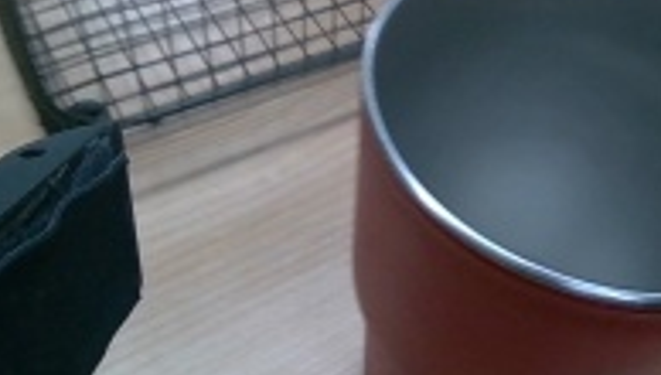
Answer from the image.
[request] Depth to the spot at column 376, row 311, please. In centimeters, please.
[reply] Roughly 15.9 cm from the viewpoint.
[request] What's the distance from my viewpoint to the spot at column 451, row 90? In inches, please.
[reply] Maybe 6.7 in.
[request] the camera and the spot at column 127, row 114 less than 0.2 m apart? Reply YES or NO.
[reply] NO
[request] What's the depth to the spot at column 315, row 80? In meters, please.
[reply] That's 0.311 m.
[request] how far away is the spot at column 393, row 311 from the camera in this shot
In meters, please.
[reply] Close to 0.150 m.
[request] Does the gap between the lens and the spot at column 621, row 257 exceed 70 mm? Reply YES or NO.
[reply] YES
